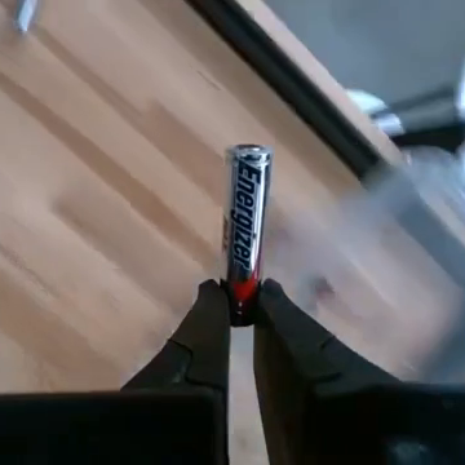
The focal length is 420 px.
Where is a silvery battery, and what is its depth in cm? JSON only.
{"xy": [246, 212], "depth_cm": 9.4}
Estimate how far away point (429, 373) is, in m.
0.383
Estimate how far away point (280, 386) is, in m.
0.071
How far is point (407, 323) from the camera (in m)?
0.375
